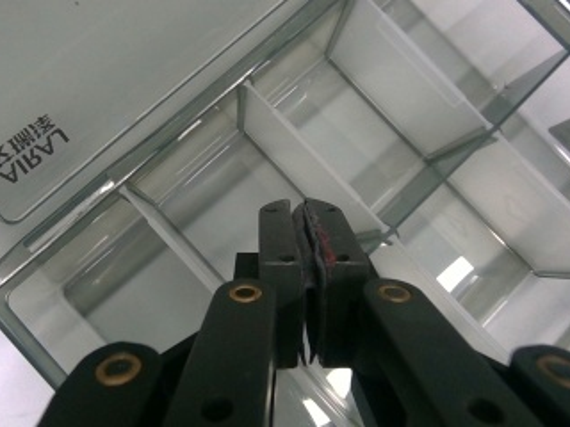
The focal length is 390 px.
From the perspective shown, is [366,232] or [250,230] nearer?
[366,232]

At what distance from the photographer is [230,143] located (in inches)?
6.09

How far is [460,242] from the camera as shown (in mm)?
164

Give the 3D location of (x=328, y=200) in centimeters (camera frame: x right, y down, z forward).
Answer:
(1.5, -0.5, 13.6)

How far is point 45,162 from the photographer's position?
126mm

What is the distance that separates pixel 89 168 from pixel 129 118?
0.097 ft

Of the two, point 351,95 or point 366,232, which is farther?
point 351,95

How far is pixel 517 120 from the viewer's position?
0.173 m

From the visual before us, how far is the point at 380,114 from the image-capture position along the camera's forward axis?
16.5 cm

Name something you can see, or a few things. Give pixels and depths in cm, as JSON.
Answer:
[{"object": "divider", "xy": [300, 141], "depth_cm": 11.7}]

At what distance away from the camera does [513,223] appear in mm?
151

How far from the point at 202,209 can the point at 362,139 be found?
0.072m

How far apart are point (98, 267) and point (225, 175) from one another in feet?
0.197

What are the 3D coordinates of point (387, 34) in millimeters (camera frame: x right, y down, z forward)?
(33, -59, 128)

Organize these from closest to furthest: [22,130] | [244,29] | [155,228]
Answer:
[155,228], [22,130], [244,29]

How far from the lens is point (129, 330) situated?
141 millimetres

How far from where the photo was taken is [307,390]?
0.147 m

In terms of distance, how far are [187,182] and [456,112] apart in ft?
0.325
